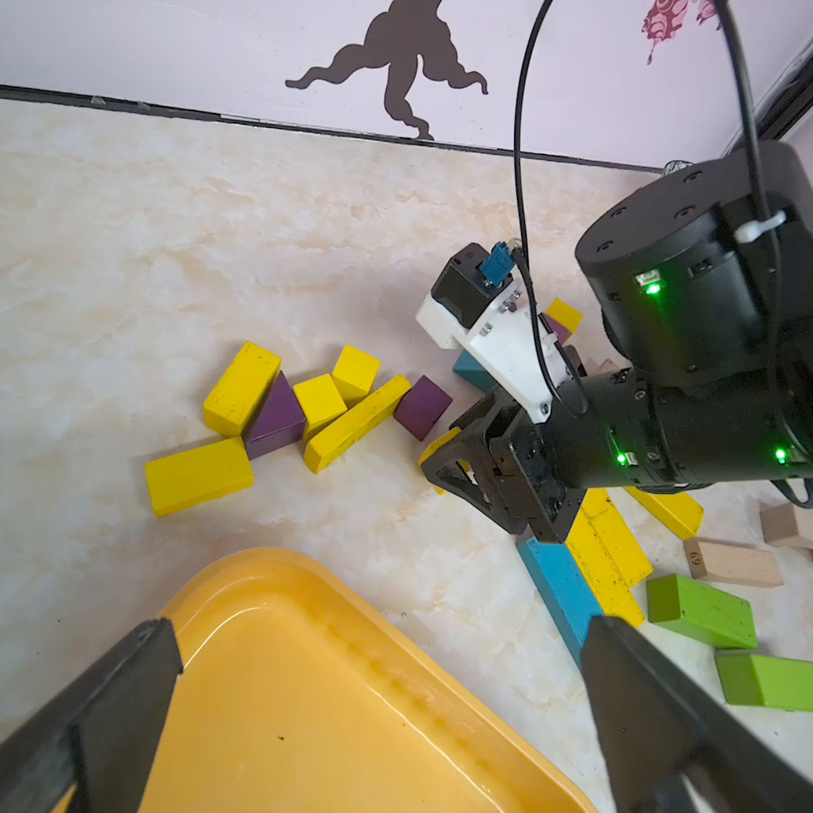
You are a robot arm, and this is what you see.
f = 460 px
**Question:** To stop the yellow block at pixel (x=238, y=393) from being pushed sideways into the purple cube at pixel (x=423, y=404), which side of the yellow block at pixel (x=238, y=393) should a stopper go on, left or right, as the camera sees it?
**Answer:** Right

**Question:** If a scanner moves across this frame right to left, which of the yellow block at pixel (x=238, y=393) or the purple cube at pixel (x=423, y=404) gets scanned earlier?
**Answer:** The purple cube

